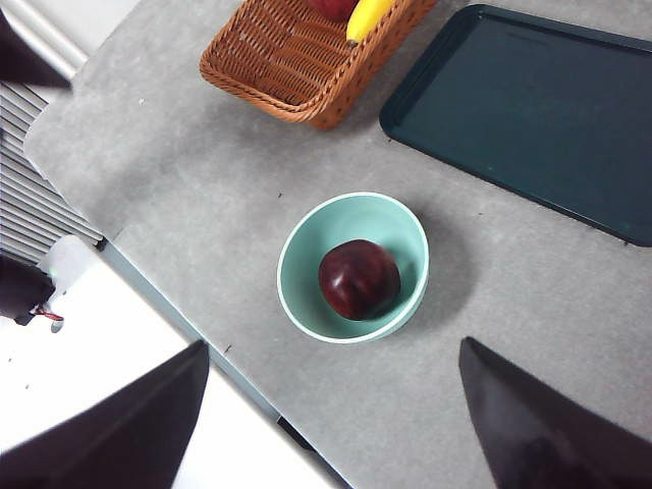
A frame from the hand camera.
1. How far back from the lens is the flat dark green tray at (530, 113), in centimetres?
39.0 centimetres.
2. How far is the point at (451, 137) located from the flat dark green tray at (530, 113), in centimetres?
6.6 centimetres or so.
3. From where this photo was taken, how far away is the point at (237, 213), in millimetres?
It's 476 millimetres away.
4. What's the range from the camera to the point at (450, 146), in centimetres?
Close to 40.6 centimetres.
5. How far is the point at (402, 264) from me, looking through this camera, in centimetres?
It's about 37.6 centimetres away.
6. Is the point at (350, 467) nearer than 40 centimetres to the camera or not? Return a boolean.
true
